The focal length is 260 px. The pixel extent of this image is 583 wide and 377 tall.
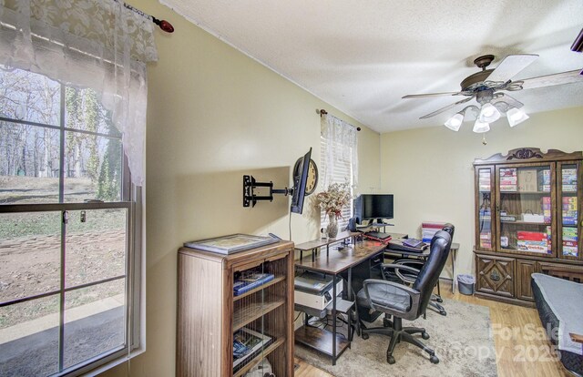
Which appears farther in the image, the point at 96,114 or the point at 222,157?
the point at 222,157

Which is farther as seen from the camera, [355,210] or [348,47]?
[355,210]

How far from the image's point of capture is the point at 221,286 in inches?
52.9

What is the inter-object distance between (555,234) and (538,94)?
5.67 ft

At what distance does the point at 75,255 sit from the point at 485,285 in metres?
4.49

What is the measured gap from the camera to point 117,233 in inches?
53.8

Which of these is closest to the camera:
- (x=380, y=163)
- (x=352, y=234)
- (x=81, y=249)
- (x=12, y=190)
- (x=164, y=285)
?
(x=12, y=190)

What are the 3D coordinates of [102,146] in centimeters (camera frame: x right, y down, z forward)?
(-95, -21, 129)

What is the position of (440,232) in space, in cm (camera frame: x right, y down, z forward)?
(129, 38, 223)

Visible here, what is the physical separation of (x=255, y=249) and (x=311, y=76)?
1769 mm

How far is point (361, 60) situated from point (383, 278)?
2.39 metres

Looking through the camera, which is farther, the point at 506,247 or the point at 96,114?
the point at 506,247

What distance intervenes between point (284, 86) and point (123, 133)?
1.61m

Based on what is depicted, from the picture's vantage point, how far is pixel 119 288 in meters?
1.37

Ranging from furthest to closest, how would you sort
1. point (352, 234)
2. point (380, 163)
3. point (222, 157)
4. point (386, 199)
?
point (380, 163)
point (386, 199)
point (352, 234)
point (222, 157)

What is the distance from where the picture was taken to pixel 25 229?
108 cm

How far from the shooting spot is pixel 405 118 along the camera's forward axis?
3836mm

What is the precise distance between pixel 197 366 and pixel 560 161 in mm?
4420

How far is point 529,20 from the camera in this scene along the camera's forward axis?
1618 millimetres

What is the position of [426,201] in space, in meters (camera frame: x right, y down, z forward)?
(2.28, 0.22, 4.33)

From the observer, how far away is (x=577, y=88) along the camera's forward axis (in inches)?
107

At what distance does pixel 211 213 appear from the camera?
1.78 metres

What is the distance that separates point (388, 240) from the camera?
3.44 meters
